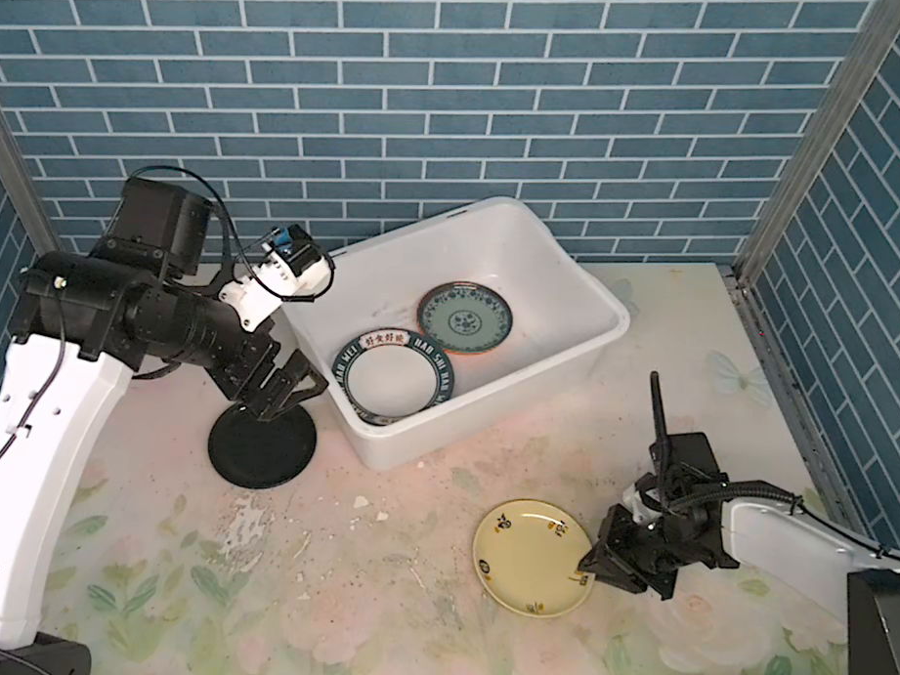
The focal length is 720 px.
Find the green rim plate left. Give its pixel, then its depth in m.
(389, 377), 1.068 m
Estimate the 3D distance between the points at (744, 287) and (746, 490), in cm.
71.3
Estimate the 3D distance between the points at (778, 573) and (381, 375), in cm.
59.6
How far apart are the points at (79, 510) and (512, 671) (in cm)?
58.4
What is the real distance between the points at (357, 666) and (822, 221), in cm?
92.2
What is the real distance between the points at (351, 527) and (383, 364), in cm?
25.6
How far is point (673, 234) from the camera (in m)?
1.222
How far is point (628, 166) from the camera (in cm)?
111.2
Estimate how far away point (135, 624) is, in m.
0.861
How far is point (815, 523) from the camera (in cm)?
57.4
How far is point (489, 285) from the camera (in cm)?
120.7
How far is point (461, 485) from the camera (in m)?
0.981
